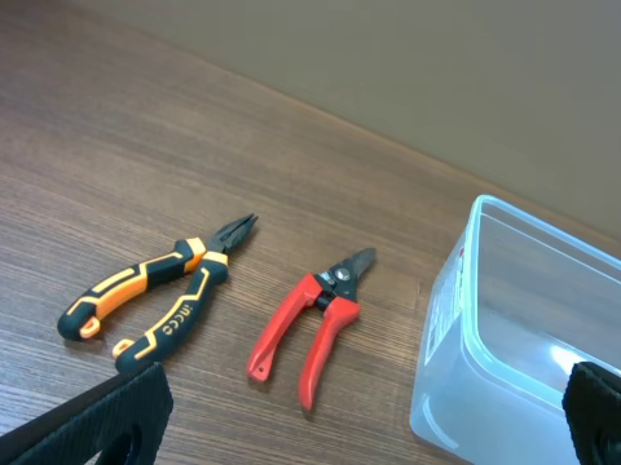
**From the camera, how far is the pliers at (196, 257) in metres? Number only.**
0.288

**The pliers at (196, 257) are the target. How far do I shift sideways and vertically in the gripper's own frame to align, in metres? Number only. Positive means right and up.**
-0.120, -0.070

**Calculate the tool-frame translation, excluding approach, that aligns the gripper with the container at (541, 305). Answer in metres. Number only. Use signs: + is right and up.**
0.151, -0.149

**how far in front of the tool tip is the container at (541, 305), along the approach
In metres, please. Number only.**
0.236

